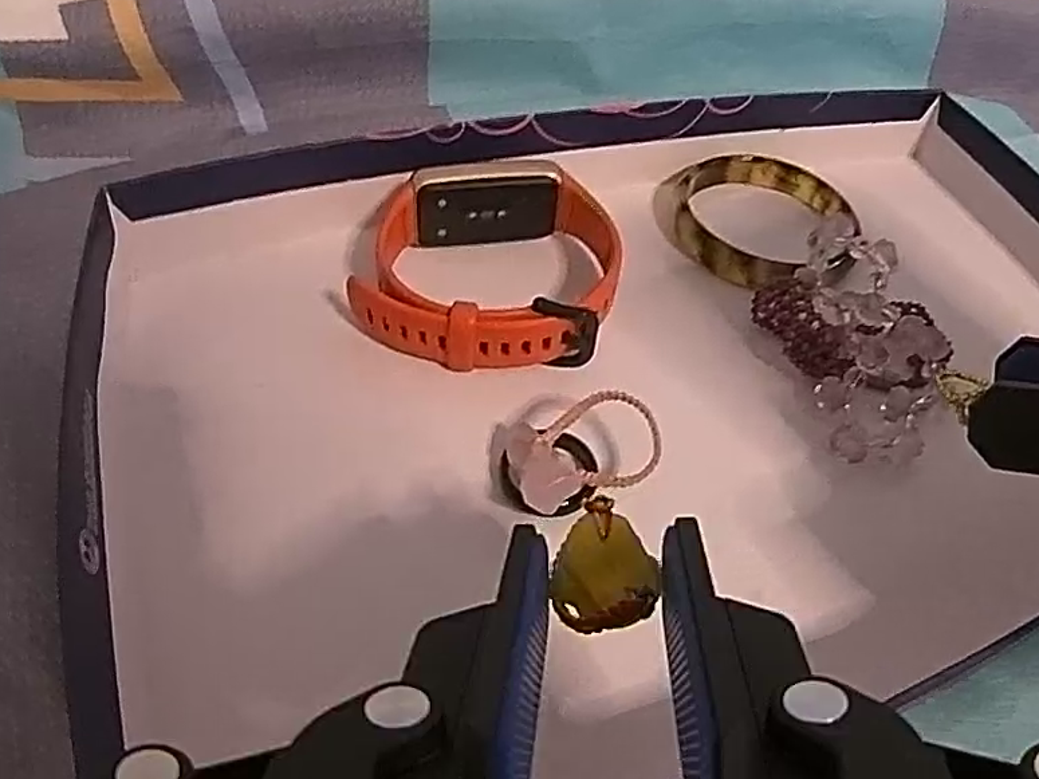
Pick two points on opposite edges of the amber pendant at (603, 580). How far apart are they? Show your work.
Actual span ≈ 1.7 cm
Endpoints: (566, 535), (636, 621)
Span in pixels = √((636 − 566)² + (621 − 535)²) = 111 px
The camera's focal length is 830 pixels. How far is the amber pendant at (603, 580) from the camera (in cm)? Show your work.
Depth = focal length × actual span ÷ span in pixels = 830 × 1.7 ÷ 111 = 12.7 cm
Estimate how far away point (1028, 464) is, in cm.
15.0
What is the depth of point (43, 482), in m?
0.162
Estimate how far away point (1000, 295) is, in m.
0.259
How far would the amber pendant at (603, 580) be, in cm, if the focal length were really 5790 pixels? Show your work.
Depth = focal length × actual span ÷ span in pixels = 5790 × 1.7 ÷ 111 = 88.7 cm
